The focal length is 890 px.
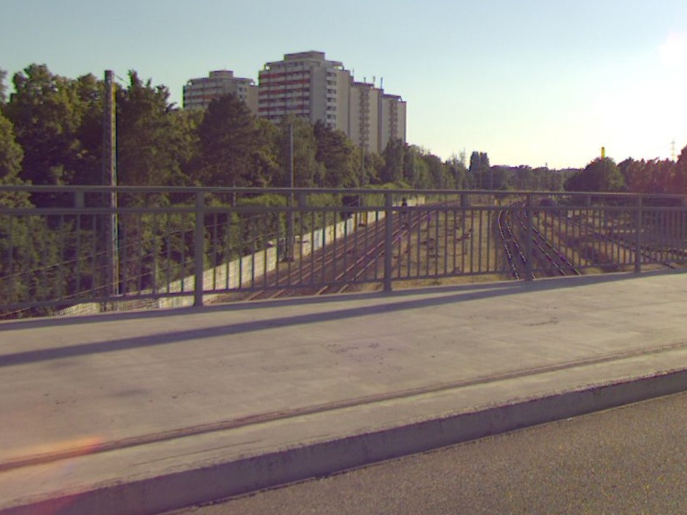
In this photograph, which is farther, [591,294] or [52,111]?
[52,111]

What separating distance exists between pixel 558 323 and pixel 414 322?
1.36 meters

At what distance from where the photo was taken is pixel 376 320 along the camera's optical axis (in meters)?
8.46

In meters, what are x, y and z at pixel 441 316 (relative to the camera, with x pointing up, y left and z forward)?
(-0.54, -0.94, 8.51)

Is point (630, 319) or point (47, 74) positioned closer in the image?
point (630, 319)

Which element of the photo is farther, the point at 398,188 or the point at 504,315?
the point at 398,188

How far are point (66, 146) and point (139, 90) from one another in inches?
630

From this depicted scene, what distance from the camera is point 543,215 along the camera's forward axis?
1229cm

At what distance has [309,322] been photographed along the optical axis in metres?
8.32

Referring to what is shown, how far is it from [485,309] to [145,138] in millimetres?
53998

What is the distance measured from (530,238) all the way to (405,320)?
408 centimetres

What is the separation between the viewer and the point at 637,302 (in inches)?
378

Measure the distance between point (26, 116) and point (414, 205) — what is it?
68.9m

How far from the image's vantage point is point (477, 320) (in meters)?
8.46

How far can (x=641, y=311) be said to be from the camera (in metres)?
9.06

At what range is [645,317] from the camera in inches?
338

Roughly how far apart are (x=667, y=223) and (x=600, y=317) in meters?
5.96

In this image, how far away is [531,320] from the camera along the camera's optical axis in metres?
8.39

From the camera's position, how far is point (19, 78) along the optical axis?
2911 inches

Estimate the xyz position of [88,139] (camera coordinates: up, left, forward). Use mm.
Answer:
(7636, 16719, 61717)

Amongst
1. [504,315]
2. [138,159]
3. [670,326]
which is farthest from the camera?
[138,159]

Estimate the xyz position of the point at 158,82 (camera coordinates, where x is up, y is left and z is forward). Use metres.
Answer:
(11.34, 12.19, 61.07)

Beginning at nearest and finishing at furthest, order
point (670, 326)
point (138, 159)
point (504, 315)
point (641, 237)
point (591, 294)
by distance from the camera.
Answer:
point (670, 326) < point (504, 315) < point (591, 294) < point (641, 237) < point (138, 159)
